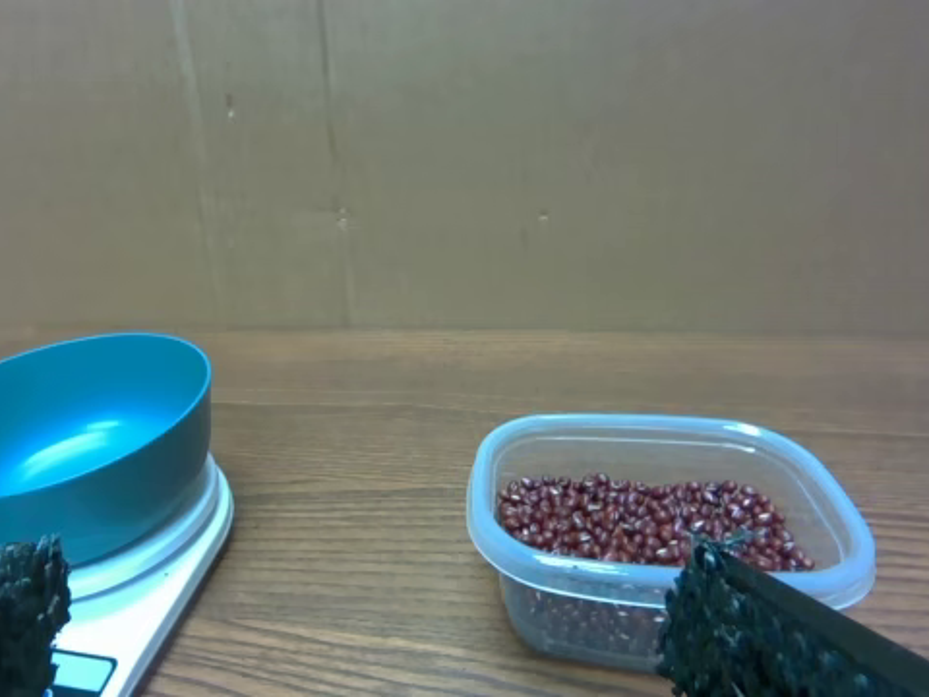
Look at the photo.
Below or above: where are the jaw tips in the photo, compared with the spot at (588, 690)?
above
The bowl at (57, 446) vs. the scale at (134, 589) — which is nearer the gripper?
the scale
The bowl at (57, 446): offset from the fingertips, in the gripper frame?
left 20.5 cm, down 15.2 cm and forward 26.1 cm
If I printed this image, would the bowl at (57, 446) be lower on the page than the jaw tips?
no
